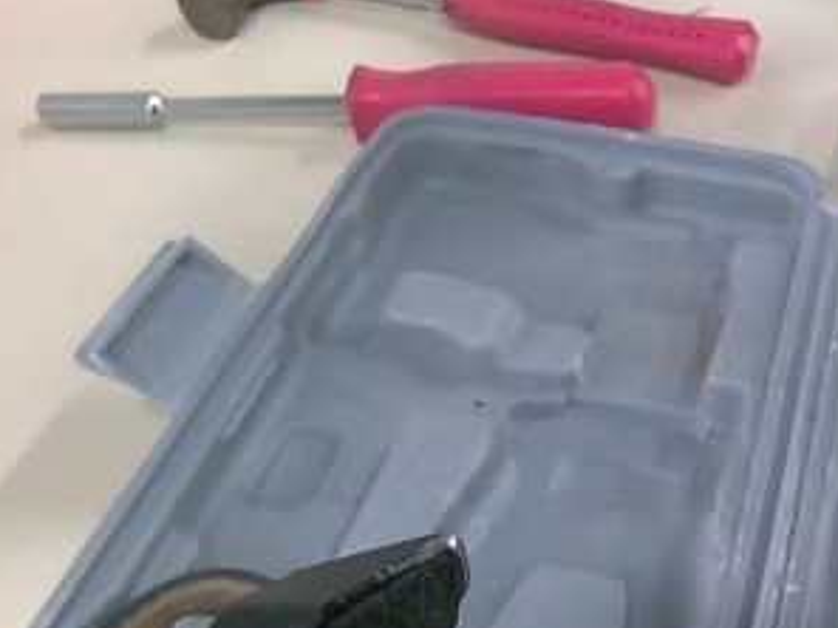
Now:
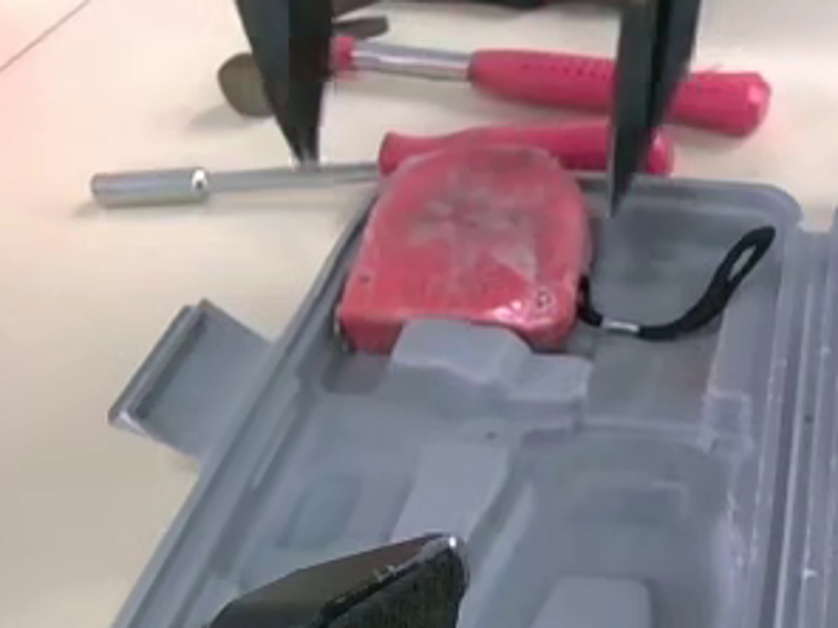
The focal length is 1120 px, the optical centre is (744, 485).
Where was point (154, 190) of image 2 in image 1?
[105, 114]
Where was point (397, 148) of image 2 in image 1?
[365, 82]
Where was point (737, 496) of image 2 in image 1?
[727, 495]
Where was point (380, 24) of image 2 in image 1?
out of view
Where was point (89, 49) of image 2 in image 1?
out of view
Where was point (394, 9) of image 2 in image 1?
out of view
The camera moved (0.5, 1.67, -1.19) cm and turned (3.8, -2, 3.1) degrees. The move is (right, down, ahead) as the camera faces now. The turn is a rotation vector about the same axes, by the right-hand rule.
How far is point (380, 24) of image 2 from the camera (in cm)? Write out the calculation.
Match in image 1: out of view, so can't triangulate
Estimated depth ≈ 41.6 cm
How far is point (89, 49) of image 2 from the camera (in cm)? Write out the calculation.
Match in image 1: out of view, so can't triangulate
Estimated depth ≈ 41.1 cm
